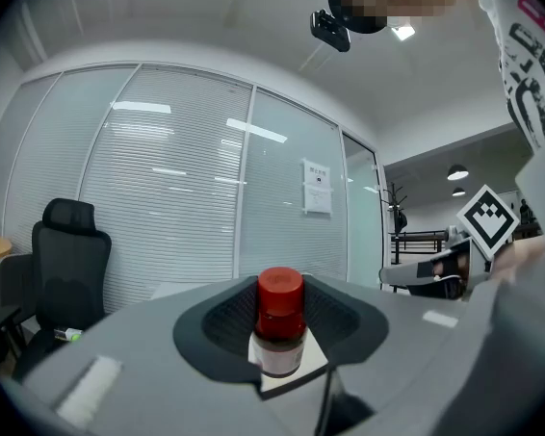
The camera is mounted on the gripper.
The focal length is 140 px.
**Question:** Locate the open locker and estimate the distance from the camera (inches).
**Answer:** I'd need a view that shows the open locker, and this one doesn't.

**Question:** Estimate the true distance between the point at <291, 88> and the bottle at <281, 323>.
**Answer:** 75.3 in

